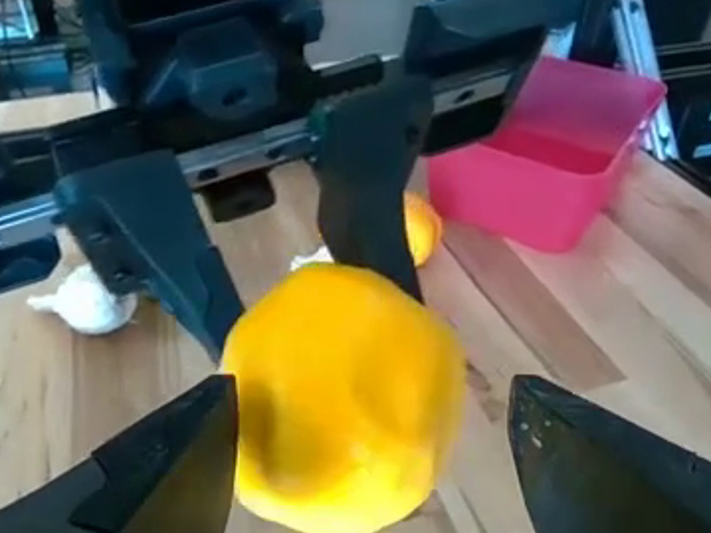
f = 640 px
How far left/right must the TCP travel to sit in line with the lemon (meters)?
0.006m to the left.
